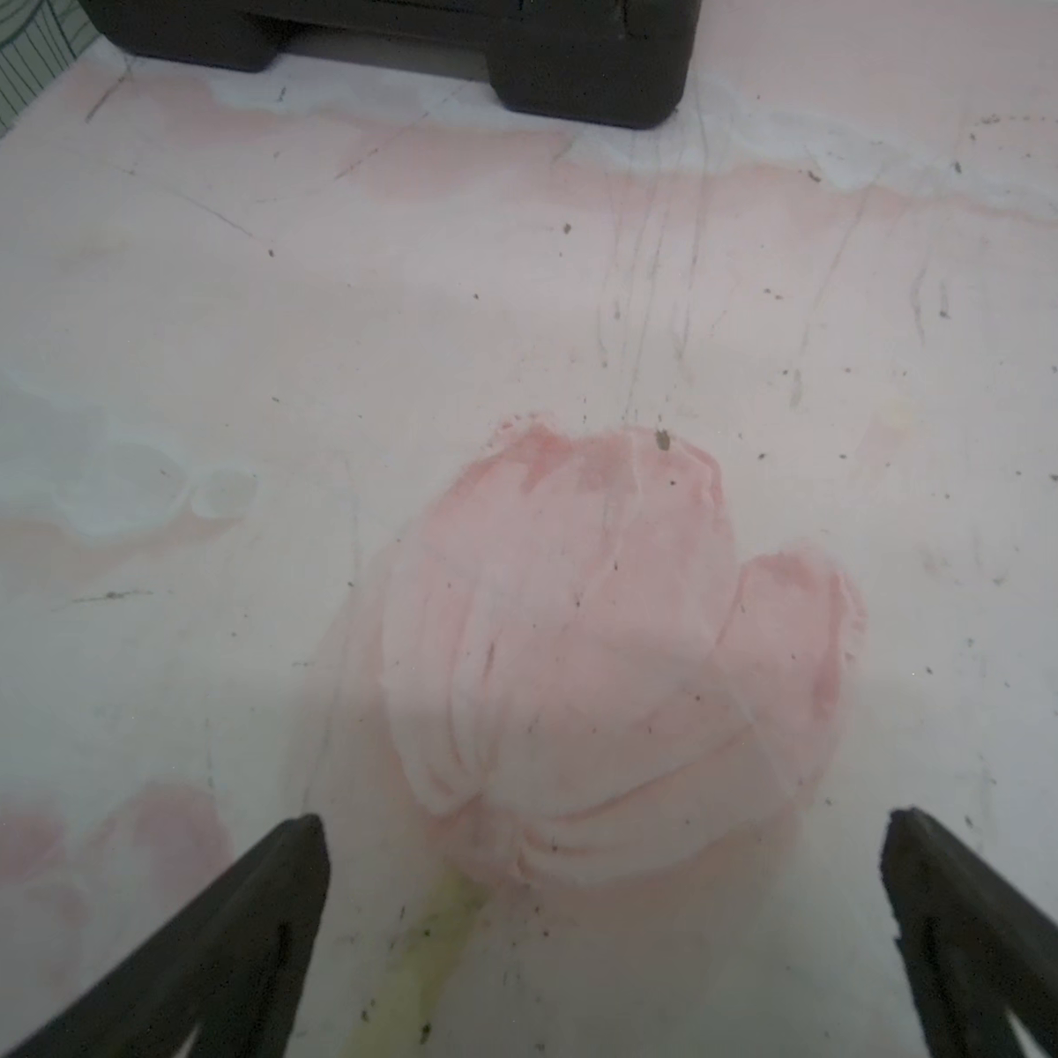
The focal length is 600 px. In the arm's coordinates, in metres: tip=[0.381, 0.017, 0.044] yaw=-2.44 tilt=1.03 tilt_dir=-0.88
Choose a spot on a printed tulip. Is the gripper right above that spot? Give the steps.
Printed tulip: at (594, 659)
Going straight down, the gripper lands at: (604, 863)
Error right in the image: about -0.002 m
Error up in the image: about 0.038 m
Image right, in the arm's axes = (cos(yaw), sin(yaw)) = (cos(-2.44), sin(-2.44)) = (-0.764, -0.645)
Image up, in the arm's axes = (-sin(yaw), cos(yaw)) = (0.645, -0.764)
Move = error right * image right + error up * image up = -0.002 * (-0.764, -0.645) + 0.038 * (0.645, -0.764) = (0.026, -0.028) m
Goal = tip + move = (0.381, 0.017) + (0.026, -0.028) = (0.407, -0.011) m
Distance to move = sqrt(0.026^2 + (-0.028)^2) = 0.038 m
Lined up (within 0.02 m)? 0.038 >= 0.02, so no
